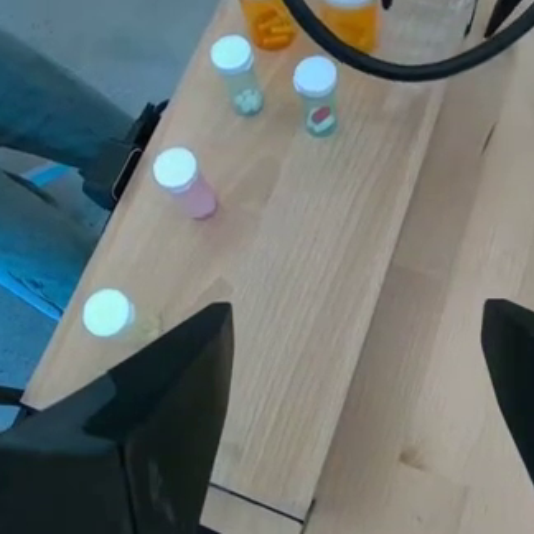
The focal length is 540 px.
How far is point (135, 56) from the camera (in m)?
1.477
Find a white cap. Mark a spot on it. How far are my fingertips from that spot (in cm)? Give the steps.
Where the fingertips would meet: at (369, 324), depth ≈ 10.9 cm
White cap: at (313, 73), depth ≈ 33.6 cm
Forward = object depth - fingertip depth = 33.6 - 10.9 = 22.7 cm
Right of the fingertips ≈ -1.3 cm
Down from the fingertips ≈ -11.9 cm
Distance = sqrt(forward^2 + right^2 + down^2) = sqrt(22.7^2 + (-1.3)^2 + (-11.9)^2) = 25.7 cm
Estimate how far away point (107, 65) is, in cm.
147.4
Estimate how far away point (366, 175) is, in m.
0.378
